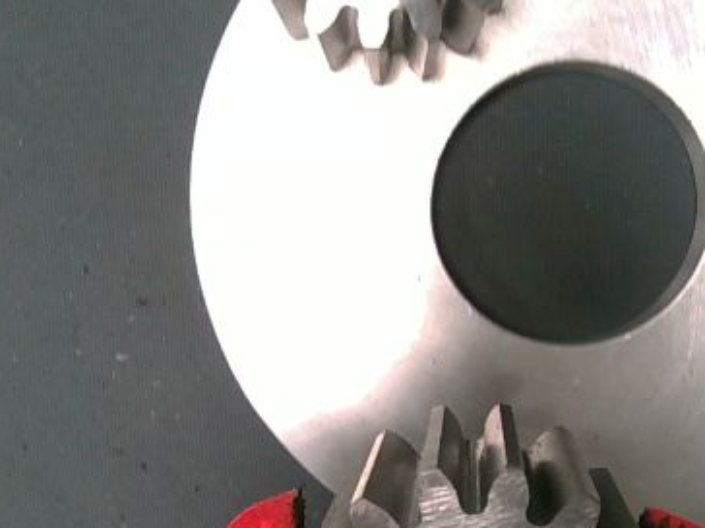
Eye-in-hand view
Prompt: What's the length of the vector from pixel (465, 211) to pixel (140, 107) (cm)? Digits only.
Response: 6.5

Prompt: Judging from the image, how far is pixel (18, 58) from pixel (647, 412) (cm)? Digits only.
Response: 13.7

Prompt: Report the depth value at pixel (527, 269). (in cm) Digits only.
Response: 14.5

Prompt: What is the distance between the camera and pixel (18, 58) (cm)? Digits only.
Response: 15.1

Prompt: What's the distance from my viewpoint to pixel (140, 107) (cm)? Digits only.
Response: 14.9

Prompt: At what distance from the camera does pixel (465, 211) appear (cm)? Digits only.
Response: 14.5

